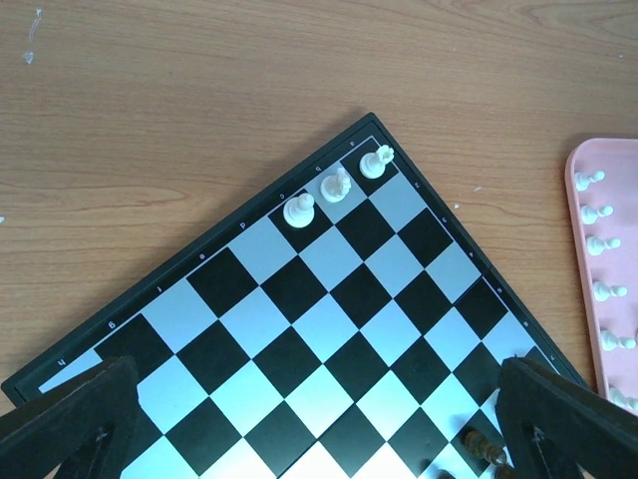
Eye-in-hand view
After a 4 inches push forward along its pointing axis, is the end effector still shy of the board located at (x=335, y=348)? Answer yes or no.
yes
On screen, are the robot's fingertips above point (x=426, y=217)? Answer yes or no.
no
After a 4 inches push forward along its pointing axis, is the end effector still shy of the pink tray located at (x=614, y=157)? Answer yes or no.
yes
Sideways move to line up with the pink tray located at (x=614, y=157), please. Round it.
right 10 inches
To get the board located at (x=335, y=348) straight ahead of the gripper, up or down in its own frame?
down
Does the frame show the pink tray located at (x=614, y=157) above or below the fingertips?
above
